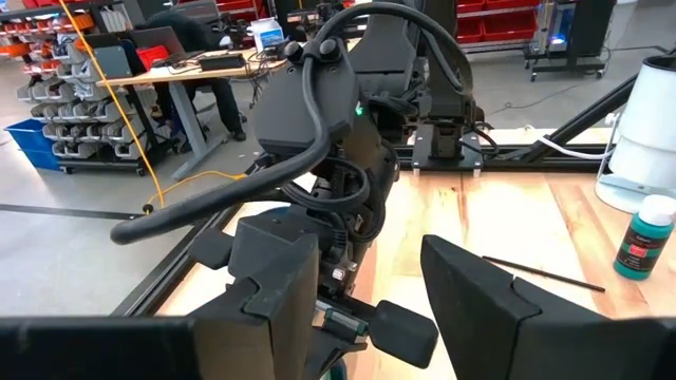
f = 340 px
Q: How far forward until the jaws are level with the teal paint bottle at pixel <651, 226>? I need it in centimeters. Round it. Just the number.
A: 23
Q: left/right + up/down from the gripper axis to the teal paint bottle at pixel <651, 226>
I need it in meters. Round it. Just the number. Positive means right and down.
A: [0.31, 0.10]
